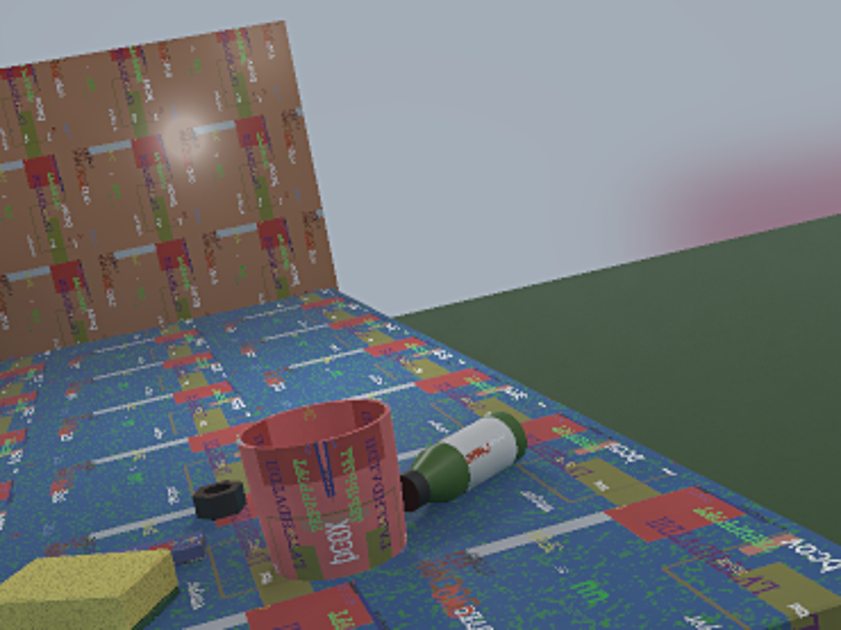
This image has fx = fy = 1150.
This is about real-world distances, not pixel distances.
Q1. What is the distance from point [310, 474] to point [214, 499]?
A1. Around 21.7 centimetres.

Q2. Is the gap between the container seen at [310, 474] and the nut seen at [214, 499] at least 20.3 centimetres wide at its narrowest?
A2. No.

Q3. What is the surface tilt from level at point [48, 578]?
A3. Around 0 deg.

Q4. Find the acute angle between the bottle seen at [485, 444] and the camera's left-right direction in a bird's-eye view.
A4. Around 50 deg.

